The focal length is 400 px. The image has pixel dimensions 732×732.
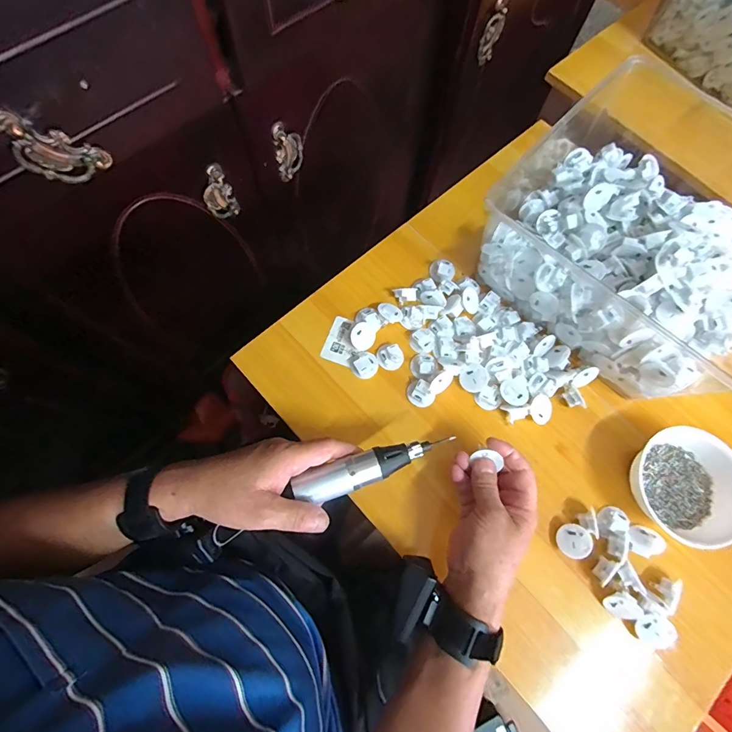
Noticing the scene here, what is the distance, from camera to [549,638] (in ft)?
1.721

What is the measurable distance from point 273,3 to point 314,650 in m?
0.644

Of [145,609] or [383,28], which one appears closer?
[145,609]

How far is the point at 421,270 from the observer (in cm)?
53.5

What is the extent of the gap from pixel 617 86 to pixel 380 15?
1.010 ft

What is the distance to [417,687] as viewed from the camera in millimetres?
337

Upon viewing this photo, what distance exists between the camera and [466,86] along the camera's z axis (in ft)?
2.095

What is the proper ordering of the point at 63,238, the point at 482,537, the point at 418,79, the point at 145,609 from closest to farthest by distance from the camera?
the point at 145,609
the point at 482,537
the point at 63,238
the point at 418,79

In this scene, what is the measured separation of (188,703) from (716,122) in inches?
36.55

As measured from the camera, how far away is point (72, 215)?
392 millimetres

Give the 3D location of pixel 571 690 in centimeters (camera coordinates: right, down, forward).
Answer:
(24.6, 38.8, 47.8)

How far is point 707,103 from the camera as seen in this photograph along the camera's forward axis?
0.613 m

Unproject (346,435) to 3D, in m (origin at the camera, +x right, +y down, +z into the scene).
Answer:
(-0.022, 0.079, 0.458)

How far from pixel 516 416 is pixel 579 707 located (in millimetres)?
345

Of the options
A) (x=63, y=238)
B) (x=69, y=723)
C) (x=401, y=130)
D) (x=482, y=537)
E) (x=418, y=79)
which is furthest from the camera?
(x=401, y=130)

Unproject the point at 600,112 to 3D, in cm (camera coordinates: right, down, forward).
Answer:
(29.7, -32.1, 50.6)

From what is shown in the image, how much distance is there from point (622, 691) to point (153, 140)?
2.507 feet

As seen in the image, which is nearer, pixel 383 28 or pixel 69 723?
pixel 69 723

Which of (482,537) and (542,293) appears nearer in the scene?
(482,537)

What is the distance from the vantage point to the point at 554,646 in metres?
0.516

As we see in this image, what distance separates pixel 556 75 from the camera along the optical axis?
25.45 inches

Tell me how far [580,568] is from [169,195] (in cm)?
62.2

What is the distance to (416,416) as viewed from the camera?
0.469 metres
